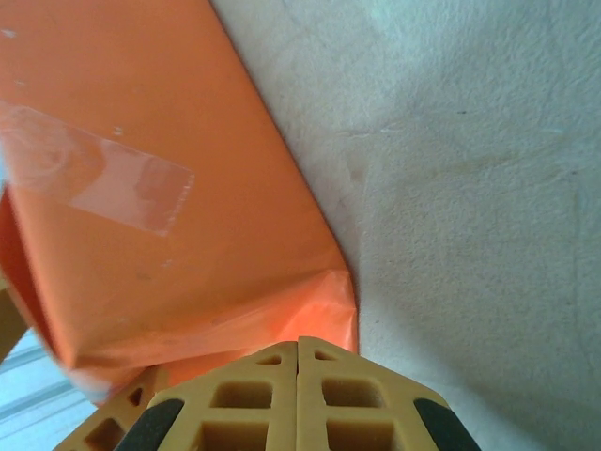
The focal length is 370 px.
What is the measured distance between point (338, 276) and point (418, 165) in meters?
0.04

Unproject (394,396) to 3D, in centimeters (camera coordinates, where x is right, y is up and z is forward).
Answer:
(1.7, -3.1, 6.5)

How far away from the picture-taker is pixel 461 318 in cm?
8.0

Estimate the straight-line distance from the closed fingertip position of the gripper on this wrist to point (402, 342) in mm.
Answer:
27

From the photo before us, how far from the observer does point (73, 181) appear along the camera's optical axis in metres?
0.08

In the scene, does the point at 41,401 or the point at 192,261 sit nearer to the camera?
the point at 192,261

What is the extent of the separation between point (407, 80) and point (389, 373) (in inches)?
2.34

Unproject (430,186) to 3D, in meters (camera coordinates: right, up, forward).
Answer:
(0.028, 0.008, 0.078)

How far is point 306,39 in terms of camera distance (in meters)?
0.10

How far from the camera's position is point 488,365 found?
0.08 m

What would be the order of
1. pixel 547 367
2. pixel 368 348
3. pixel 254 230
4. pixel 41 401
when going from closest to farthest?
pixel 547 367
pixel 254 230
pixel 368 348
pixel 41 401

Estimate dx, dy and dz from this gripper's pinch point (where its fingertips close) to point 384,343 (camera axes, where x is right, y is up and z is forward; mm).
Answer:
(23, 0, 9)

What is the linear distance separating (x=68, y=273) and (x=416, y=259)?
0.07 meters

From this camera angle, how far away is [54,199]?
0.07m

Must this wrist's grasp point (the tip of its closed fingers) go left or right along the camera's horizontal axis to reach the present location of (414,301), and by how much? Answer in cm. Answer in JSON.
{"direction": "right", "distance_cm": 2.8}

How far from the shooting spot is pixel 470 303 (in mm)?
77

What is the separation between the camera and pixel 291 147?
0.12 metres

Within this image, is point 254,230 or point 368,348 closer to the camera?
point 254,230

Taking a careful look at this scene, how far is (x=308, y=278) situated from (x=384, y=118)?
0.04m

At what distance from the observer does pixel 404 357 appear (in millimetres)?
98

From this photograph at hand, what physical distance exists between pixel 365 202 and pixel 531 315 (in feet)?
0.14

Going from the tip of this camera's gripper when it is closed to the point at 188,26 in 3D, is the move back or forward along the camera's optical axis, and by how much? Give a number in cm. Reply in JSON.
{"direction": "forward", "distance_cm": 2.0}

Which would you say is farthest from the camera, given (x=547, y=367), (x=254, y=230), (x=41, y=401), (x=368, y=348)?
(x=41, y=401)

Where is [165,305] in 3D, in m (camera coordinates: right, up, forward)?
(-0.027, -0.017, 0.076)

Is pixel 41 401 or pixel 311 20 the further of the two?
pixel 41 401

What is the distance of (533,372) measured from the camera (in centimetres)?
7.0
